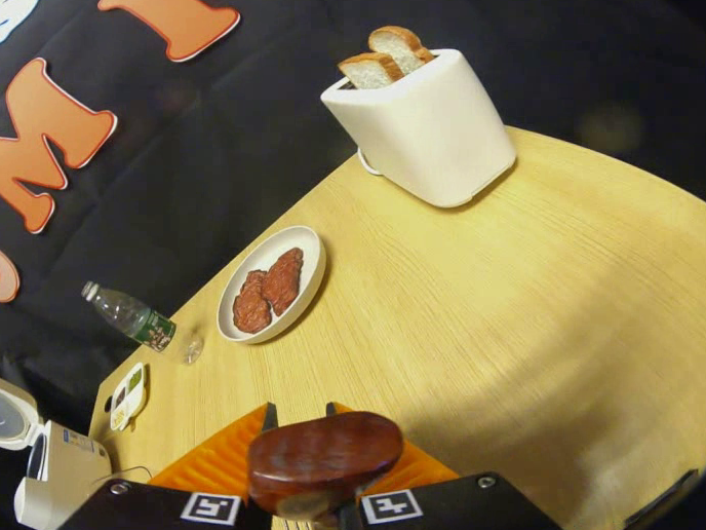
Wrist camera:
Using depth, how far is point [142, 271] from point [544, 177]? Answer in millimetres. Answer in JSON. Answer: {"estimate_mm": 778}
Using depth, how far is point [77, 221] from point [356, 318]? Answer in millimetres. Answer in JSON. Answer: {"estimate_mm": 633}
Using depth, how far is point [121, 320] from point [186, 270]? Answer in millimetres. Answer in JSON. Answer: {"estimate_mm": 308}
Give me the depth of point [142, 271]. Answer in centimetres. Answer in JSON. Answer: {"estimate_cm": 64.0}
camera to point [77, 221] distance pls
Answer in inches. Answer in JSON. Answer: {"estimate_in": 20.0}
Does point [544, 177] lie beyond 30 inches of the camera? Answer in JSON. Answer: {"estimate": false}
